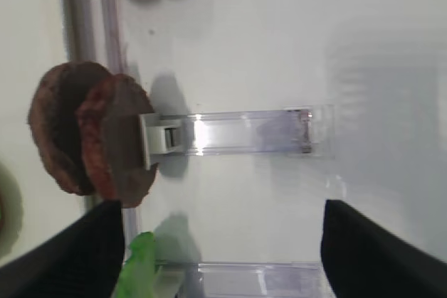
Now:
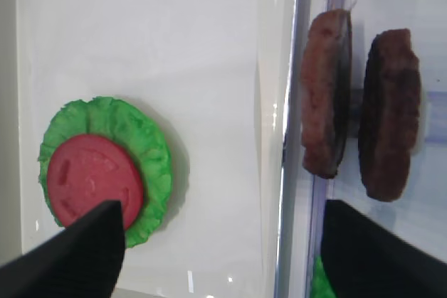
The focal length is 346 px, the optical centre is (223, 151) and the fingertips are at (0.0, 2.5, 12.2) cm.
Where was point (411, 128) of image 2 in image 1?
[97, 152]
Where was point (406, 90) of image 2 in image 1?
[87, 126]
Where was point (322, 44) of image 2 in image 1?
[38, 95]
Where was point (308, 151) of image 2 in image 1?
[53, 176]
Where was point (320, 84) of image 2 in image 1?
[38, 126]
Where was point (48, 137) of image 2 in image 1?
out of view
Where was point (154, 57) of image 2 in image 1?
out of view
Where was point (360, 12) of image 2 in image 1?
[133, 54]
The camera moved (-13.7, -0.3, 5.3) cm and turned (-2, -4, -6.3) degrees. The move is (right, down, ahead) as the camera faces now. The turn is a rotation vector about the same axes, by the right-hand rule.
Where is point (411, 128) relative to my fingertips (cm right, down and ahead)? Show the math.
Same point in image 1: (97, 152)
Lens distortion: small
Without the rotation = (97, 152) rotated by (2, 4, 6.3) degrees = (125, 128)
Disparity in x = 125 - 411 = -286 px
Pixels from centre = 125 - 223 = -98 px
Depth = (focal length × move right - pixels from centre × move ahead) / disparity = (346 × (-13.7) - (-98) × 5.3) / (-286) = (-4740.2 - (-519.4)) / (-286) = -4220.8 / (-286) = 14.8 cm
Right of the camera = (x - centre x) × depth / focal length = (411 - 223) × 14.8 / 346 = 8.0 cm
Down from the camera = (y - centre y) × depth / focal length = (128 - 151) × 14.8 / 346 = -1.0 cm
Offset = (right, down, depth) - fingertips = (8.0, -1.0, 14.8) - (0.0, 2.5, 12.2) = (8.0, -3.5, 2.6) cm
Between the fingers? no
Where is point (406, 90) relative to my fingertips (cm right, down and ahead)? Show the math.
Same point in image 1: (87, 126)
Lens distortion: small
Without the rotation = (87, 126) rotated by (2, 4, 6.3) degrees = (118, 101)
Disparity in x = 118 - 406 = -288 px
Pixels from centre = 118 - 223 = -105 px
Depth = (focal length × move right - pixels from centre × move ahead) / disparity = (346 × (-13.7) - (-105) × 5.3) / (-288) = (-4740.2 - (-556.5)) / (-288) = -4183.7 / (-288) = 14.5 cm
Right of the camera = (x - centre x) × depth / focal length = (406 - 223) × 14.5 / 346 = 7.7 cm
Down from the camera = (y - centre y) × depth / focal length = (90 - 151) × 14.5 / 346 = -2.6 cm
Offset = (right, down, depth) - fingertips = (7.7, -2.6, 14.5) - (0.0, 2.5, 12.2) = (7.7, -5.1, 2.3) cm
Between the fingers? no
